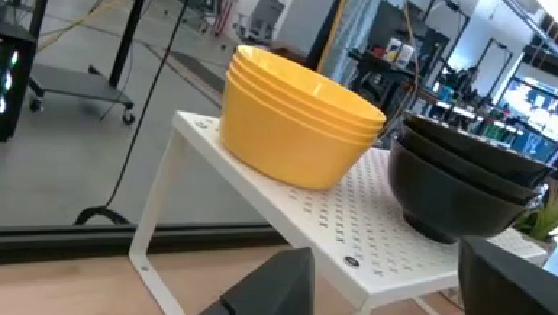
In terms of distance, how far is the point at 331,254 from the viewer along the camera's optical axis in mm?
255

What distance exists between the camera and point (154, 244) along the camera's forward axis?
0.436 m

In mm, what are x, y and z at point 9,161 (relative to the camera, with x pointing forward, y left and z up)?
(2180, 1154, -22)

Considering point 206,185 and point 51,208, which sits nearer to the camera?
point 51,208

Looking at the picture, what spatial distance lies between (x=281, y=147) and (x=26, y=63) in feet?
7.694

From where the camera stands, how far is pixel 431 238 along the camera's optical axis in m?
0.353

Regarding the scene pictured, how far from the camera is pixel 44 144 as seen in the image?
8.019 ft

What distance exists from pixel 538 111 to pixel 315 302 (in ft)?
12.811

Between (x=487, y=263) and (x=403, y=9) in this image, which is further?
(x=403, y=9)

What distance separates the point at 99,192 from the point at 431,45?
3.034 m

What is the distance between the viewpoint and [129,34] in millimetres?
3195

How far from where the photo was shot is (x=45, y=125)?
2.642 meters

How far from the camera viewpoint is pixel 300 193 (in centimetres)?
32.0

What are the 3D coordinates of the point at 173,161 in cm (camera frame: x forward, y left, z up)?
(38.3, 8.1, -0.4)

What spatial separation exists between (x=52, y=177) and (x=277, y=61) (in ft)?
6.785

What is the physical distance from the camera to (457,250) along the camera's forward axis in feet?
1.159

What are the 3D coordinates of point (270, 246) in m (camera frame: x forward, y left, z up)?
(0.543, 0.008, -0.102)

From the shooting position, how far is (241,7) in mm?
4474

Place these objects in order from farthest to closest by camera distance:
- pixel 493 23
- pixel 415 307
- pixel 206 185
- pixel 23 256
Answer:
1. pixel 493 23
2. pixel 206 185
3. pixel 415 307
4. pixel 23 256

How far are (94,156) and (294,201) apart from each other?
2.425 meters

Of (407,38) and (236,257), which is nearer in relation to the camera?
(236,257)

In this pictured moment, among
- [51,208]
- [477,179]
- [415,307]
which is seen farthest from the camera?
[51,208]

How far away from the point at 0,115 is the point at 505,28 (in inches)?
147.21
